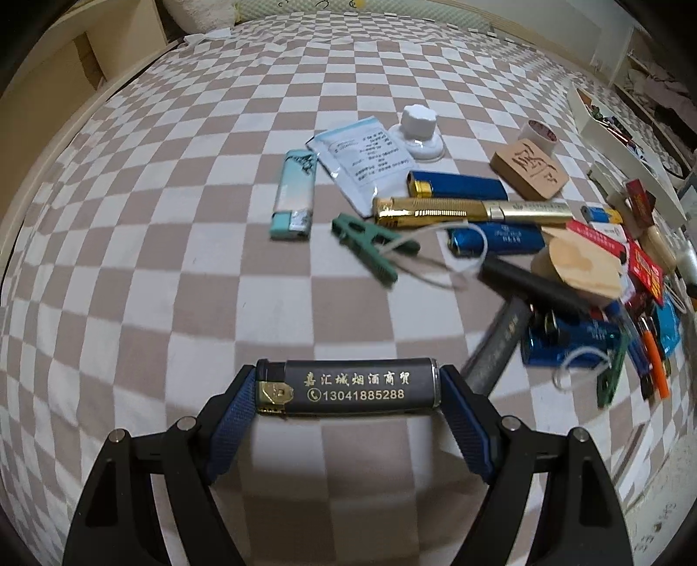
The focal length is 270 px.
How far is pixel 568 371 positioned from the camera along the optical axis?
12.5 centimetres

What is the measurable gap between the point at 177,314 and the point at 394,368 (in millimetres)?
116

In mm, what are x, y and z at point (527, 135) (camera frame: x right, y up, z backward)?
(194, 175, -197)

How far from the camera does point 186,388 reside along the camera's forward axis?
0.111 m

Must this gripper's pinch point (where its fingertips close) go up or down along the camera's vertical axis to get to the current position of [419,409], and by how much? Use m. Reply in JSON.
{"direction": "down", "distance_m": 0.019}

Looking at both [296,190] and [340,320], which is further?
[296,190]

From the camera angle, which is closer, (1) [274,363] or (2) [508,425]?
(2) [508,425]

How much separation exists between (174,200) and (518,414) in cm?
26.6

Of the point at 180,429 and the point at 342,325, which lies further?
the point at 342,325

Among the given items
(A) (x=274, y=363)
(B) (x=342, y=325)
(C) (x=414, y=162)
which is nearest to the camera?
(A) (x=274, y=363)

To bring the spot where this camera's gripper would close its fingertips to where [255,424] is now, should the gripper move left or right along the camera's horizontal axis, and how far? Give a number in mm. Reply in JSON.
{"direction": "left", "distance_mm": 42}

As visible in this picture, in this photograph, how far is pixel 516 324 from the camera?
5.13 inches

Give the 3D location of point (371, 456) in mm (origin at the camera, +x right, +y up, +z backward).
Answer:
(11, -72, -107)

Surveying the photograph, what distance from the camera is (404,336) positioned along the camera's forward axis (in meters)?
0.133

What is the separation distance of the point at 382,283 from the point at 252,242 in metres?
0.080

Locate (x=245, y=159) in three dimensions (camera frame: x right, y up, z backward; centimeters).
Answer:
(-8.1, 11.1, -18.1)

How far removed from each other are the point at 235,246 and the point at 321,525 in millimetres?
156

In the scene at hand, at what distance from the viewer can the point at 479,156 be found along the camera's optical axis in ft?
0.652

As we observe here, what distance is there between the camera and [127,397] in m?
0.102

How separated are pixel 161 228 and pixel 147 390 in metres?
0.108

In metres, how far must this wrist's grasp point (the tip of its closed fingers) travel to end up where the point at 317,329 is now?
0.024

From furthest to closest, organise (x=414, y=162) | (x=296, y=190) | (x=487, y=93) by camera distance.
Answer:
(x=487, y=93)
(x=414, y=162)
(x=296, y=190)

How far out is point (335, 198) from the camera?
0.169 metres

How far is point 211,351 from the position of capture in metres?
0.121

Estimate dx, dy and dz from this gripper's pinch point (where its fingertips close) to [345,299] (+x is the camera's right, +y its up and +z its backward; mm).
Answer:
(0, 34, -9)

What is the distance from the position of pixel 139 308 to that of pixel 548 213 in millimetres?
286

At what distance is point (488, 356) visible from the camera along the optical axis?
0.123 m
